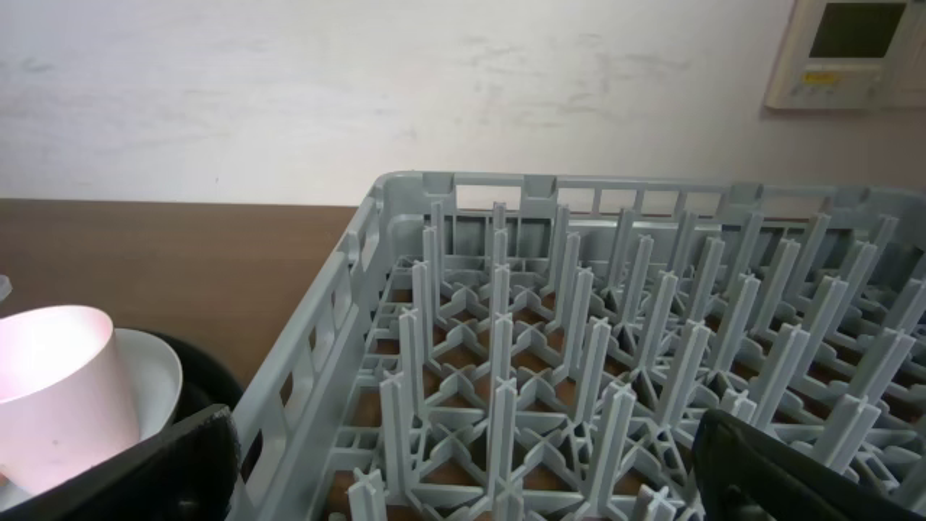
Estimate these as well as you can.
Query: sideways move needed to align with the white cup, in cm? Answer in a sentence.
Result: Relative to the jaws, the side-to-side position of the white cup is 21cm left.
